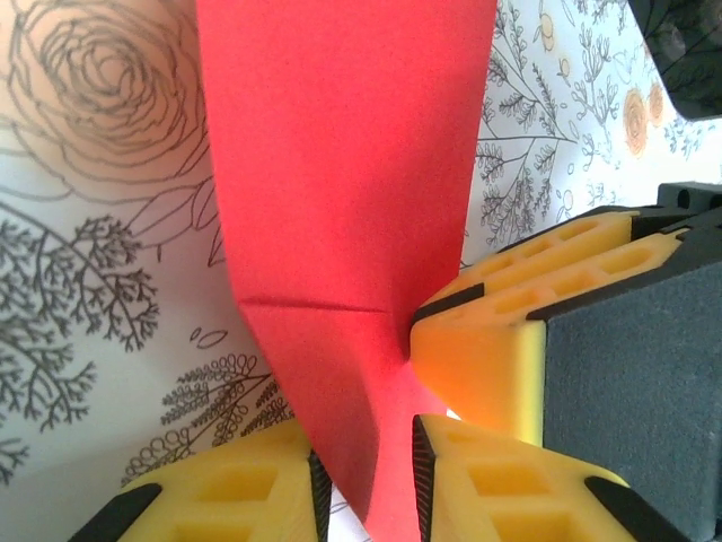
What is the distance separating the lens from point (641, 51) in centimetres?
24.4

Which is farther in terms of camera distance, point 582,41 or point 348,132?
point 582,41

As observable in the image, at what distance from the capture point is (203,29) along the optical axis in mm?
72

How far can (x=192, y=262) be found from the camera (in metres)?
0.083

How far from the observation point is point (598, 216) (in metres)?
0.124

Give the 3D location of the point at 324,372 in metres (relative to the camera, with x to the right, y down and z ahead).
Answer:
(-0.009, 0.021, 0.092)

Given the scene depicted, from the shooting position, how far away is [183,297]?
82 mm

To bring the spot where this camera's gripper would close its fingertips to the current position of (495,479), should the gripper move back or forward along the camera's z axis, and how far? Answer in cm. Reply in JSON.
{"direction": "back", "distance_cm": 2.4}

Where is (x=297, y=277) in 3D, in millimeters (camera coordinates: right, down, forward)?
(-14, 1, 88)

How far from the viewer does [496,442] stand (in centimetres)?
7.5

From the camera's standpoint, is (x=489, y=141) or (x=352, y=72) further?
(x=489, y=141)

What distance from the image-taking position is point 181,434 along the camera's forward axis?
82 mm

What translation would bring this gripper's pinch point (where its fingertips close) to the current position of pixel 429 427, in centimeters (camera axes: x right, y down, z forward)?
(1.0, -0.5, -1.2)

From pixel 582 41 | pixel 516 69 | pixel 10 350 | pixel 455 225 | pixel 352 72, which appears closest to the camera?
pixel 10 350

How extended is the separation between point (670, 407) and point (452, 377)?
0.043 meters

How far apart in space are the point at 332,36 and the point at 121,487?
9.5 centimetres

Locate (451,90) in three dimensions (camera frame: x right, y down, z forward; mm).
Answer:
(23, -48, 117)

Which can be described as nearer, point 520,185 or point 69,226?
point 69,226

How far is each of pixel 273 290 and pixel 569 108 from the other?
0.164 metres

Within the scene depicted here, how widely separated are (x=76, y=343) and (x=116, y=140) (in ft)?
0.112

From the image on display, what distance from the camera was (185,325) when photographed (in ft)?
0.270

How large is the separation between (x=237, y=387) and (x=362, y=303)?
3.4cm

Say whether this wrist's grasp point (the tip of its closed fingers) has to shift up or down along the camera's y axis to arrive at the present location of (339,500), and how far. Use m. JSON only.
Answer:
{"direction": "down", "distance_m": 0.022}

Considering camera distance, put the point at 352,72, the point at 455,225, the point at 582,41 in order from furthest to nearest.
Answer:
the point at 582,41 → the point at 455,225 → the point at 352,72

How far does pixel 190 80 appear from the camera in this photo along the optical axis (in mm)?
81

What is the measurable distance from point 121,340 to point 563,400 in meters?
0.082

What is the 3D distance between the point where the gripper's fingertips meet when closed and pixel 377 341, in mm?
23
